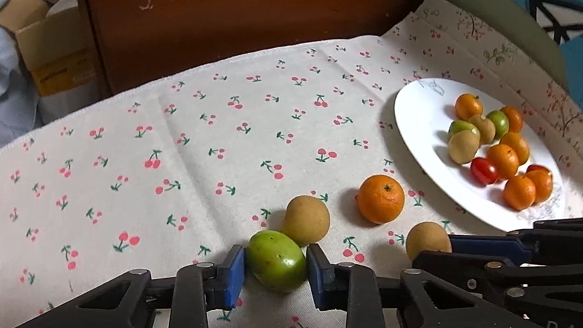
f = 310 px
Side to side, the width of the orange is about 3.1 cm.
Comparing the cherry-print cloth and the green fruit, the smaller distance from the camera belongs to the green fruit.
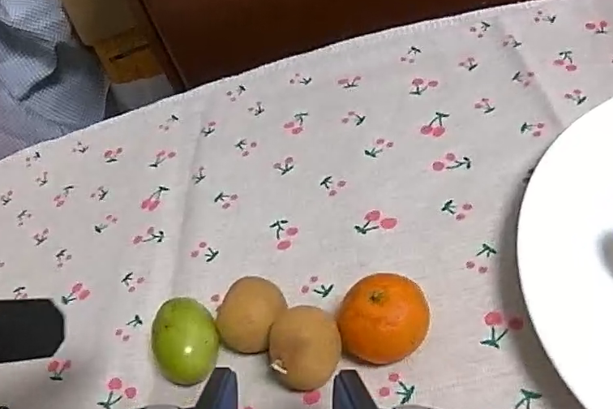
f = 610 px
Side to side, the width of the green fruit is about 2.7 cm.
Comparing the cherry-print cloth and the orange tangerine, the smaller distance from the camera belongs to the orange tangerine.
